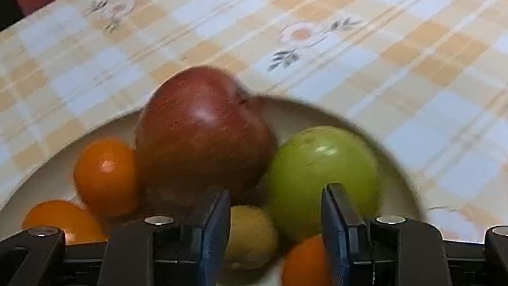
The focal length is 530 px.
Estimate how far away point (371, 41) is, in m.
0.329
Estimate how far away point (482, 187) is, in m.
0.226
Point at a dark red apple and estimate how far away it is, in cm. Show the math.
Position in the image: (206, 135)
Endpoints: (135, 143), (270, 129)
Size in the image = √((270 − 135)² + (143 − 129)²) = 136 px
Actual size ≈ 5.7 cm
Distance = focal length × actual size ÷ size in the image = 530 × 5.7 ÷ 136 = 22.2 cm
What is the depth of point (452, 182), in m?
0.231
